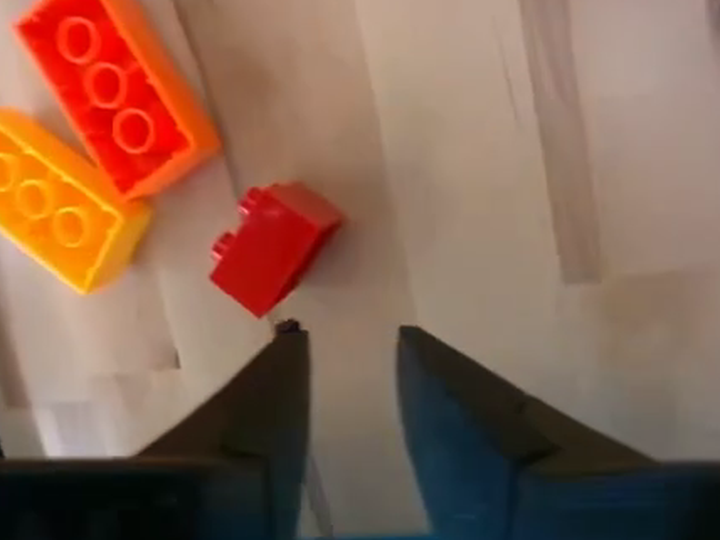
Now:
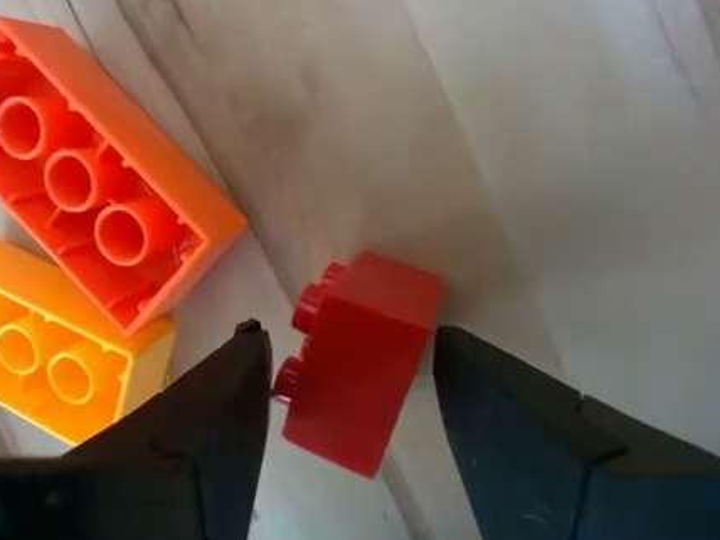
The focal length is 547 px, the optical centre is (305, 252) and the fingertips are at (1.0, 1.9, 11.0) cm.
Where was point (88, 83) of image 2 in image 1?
[135, 20]
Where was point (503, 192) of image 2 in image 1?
[396, 162]
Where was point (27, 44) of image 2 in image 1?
out of view
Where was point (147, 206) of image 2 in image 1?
[156, 114]
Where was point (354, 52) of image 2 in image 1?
[319, 42]
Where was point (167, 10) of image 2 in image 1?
out of view
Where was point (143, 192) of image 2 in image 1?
[156, 104]
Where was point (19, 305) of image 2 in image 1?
[44, 166]
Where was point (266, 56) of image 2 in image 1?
[260, 29]
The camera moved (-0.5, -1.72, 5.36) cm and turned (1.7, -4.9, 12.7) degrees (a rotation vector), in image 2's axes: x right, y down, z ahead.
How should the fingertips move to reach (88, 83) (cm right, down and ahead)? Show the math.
In image 1: (135, 20)
Lens distortion: small
Without the rotation = (135, 20) rotated by (-1.7, 4.9, -12.7) degrees = (143, 81)
Parallax in x = 143 - 88 = 55 px
Pixels from centre = 143 - 305 = -162 px
Depth = (focal length * move right - pixels from centre * move ahead) / parallax = (547 * (-0.5) - (-162) * 5.36) / 55 = (-273.5 - (-868.32)) / 55 = 594.82 / 55 = 10.8 cm
Right of the camera = (x - centre x) * depth / focal length = (88 - 305) * 10.8 / 547 = -4.3 cm
Down from the camera = (y - centre y) * depth / focal length = (83 - 252) * 10.8 / 547 = -3.3 cm
Offset = (right, down, depth) - fingertips = (-4.3, -3.3, 10.8) - (1.0, 1.9, 11.0) = (-5.3, -5.2, -0.2) cm
Between the fingers? no
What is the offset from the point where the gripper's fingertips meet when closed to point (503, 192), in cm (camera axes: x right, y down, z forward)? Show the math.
In image 1: (396, 162)
Lens distortion: small
Without the rotation = (396, 162) rotated by (-1.7, 4.9, -12.7) degrees = (423, 154)
Parallax in x = 423 - 503 = -80 px
Pixels from centre = 423 - 305 = 118 px
Depth = (focal length * move right - pixels from centre * move ahead) / parallax = (547 * (-0.5) - 118 * 5.36) / (-80) = (-273.5 - 632.48) / (-80) = -905.98 / (-80) = 11.3 cm
Right of the camera = (x - centre x) * depth / focal length = (503 - 305) * 11.3 / 547 = 4.1 cm
Down from the camera = (y - centre y) * depth / focal length = (192 - 252) * 11.3 / 547 = -1.2 cm
Offset = (right, down, depth) - fingertips = (4.1, -1.2, 11.3) - (1.0, 1.9, 11.0) = (3.1, -3.1, 0.3) cm
Between the fingers? no
